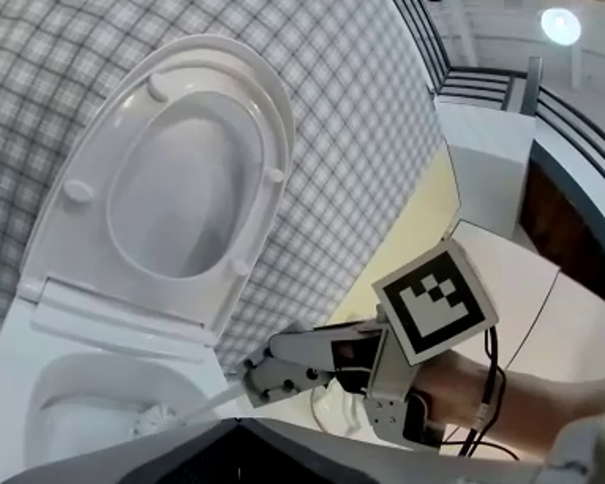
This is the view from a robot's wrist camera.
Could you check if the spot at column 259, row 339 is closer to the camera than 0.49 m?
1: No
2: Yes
1
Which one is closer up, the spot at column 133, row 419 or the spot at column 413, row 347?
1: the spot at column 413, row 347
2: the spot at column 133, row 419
1
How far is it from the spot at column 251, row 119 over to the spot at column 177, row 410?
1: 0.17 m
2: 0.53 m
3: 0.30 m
2
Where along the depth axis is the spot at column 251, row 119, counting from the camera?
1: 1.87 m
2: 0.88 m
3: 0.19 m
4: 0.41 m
4
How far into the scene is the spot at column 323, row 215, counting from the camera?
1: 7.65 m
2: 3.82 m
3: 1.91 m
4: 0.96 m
4
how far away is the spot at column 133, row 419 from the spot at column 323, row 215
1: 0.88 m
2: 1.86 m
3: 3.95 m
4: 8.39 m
1
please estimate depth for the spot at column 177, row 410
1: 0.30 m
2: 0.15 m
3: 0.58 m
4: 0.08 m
1
